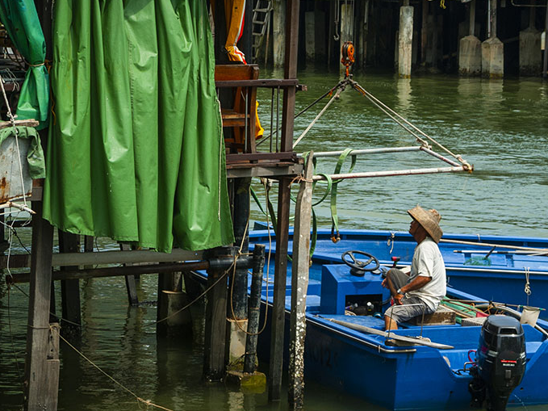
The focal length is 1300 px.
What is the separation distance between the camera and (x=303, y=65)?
48.4 metres

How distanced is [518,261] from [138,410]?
7128 millimetres

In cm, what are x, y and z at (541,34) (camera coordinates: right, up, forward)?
(911, 582, 4447)

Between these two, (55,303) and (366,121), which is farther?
(366,121)

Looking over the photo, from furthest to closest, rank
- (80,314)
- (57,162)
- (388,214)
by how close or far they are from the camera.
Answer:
(388,214) → (80,314) → (57,162)

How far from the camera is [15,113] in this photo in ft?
35.7

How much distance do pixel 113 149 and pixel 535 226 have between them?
1332 centimetres

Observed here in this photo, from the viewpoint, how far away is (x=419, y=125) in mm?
34426

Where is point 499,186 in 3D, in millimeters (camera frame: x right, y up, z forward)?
(4627, 381, 26765)

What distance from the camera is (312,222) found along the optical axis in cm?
1401

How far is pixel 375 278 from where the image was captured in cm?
1462

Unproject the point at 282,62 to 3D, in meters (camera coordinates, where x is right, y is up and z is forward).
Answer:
(0.32, 5.13, 46.69)

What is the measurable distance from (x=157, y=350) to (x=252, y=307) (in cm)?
231

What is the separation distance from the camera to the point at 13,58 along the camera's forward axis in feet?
43.6

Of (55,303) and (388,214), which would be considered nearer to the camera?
(55,303)

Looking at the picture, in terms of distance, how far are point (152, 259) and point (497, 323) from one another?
3.35 m

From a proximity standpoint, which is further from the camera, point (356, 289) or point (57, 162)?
point (356, 289)

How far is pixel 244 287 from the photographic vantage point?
1319 centimetres

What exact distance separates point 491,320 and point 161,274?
12.1 ft

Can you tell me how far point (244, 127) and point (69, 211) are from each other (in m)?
2.22

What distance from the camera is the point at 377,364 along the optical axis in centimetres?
1304

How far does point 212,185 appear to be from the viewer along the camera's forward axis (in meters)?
11.8

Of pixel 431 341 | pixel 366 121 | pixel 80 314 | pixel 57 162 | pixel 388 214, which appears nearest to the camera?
pixel 57 162
